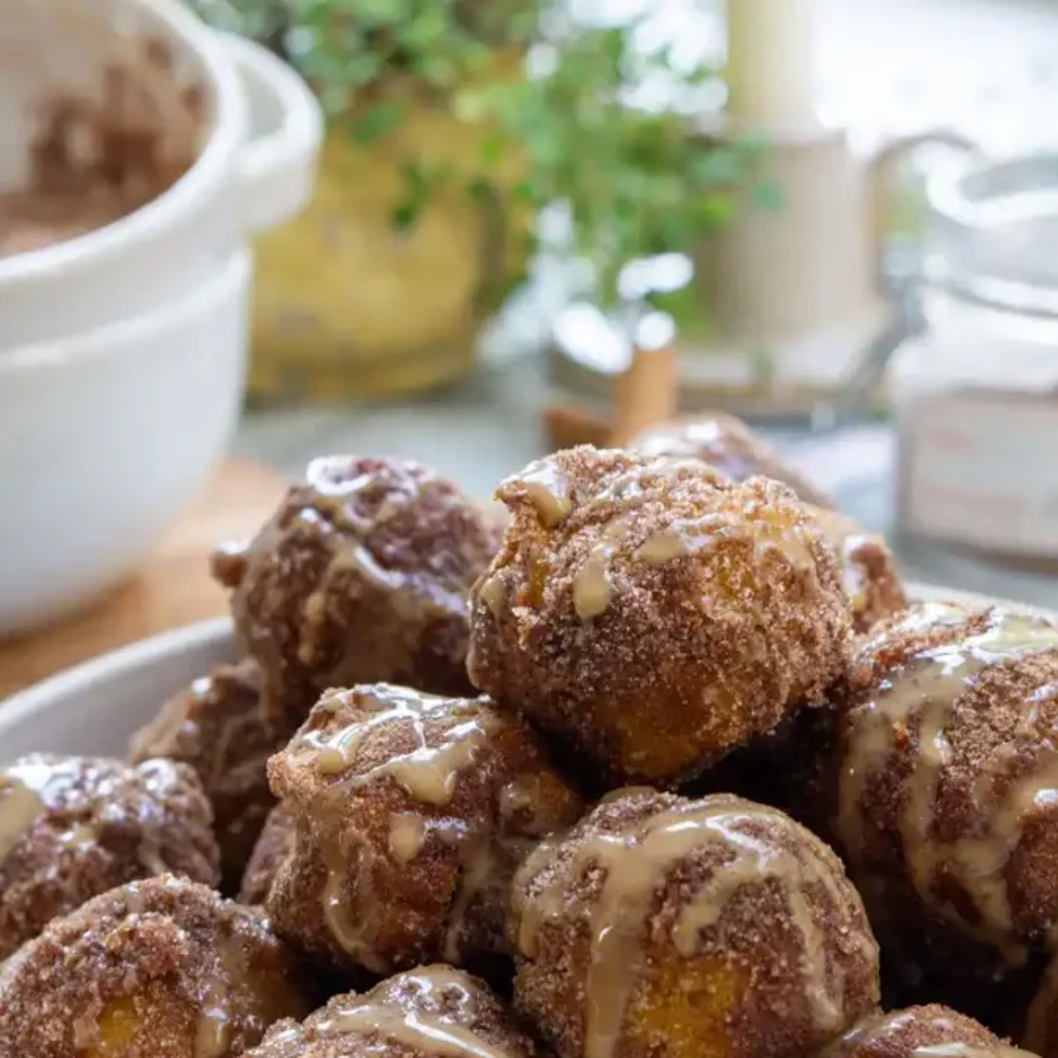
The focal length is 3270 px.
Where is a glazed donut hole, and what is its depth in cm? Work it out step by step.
Pixel: (983, 790)
Edges: (961, 1003), (1005, 611)
Apparent size = √((1005 − 961)² + (1003 − 611)²) = 394 px
Actual size ≈ 4.3 cm
Distance = focal length × actual size ÷ apparent size = 3270 × 4.3 ÷ 394 = 35.7 cm
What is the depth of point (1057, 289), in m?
0.505
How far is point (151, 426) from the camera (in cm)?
49.0
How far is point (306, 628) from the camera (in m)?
0.386
